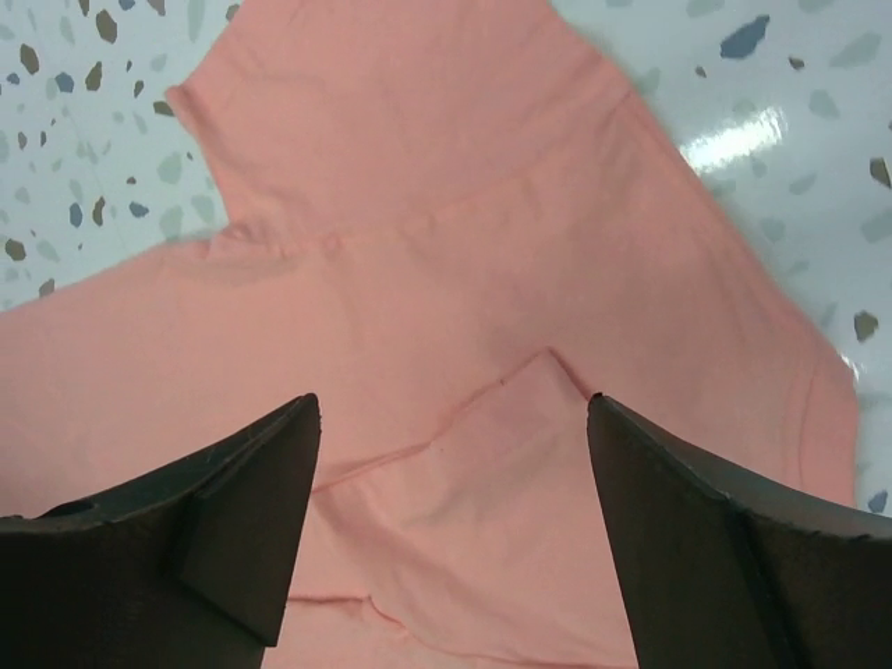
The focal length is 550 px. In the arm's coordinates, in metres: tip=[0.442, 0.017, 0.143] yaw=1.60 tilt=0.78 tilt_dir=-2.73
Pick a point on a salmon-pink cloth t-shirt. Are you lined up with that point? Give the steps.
Salmon-pink cloth t-shirt: at (471, 243)
Going straight down, the gripper lands at: (548, 339)
Error right in the picture ≈ -0.039 m
Error up in the picture ≈ 0.046 m
Picture right, in the arm's axes = (cos(yaw), sin(yaw)) = (cos(1.60), sin(1.60)) = (-0.029, 1.000)
Picture up, in the arm's axes = (-sin(yaw), cos(yaw)) = (-1.000, -0.029)
Move = error right * picture right + error up * picture up = -0.039 * (-0.029, 1.000) + 0.046 * (-1.000, -0.029) = (-0.045, -0.040) m
Goal = tip + move = (0.442, 0.017) + (-0.045, -0.040) = (0.397, -0.023) m
Length of the move = sqrt((-0.045)^2 + (-0.040)^2) = 0.060 m
Lined up (within 0.02 m)? 0.060 >= 0.02, so no
